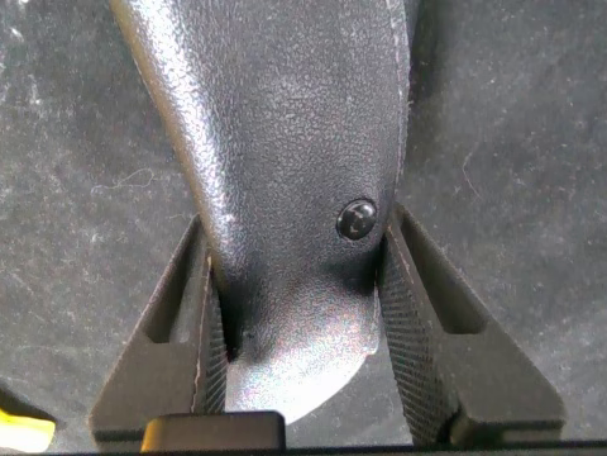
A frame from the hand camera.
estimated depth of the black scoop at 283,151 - 0.079 m
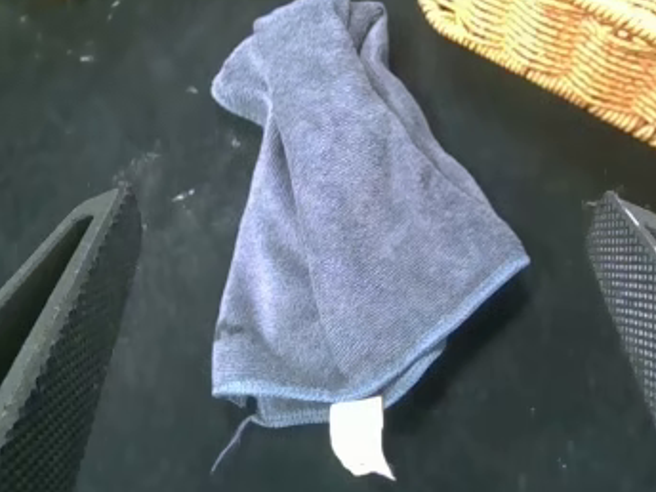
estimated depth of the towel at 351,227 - 0.252 m
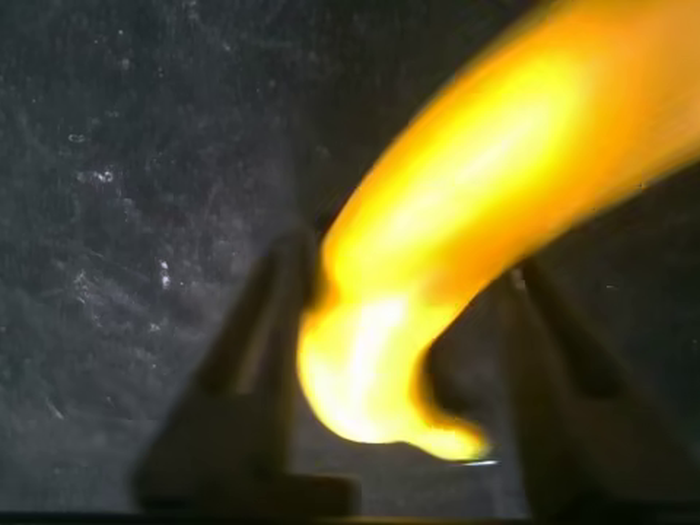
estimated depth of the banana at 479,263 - 0.111 m
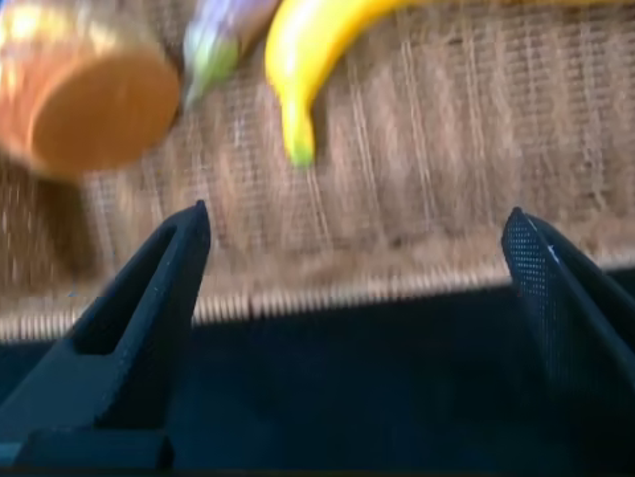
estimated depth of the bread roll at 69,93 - 0.162 m
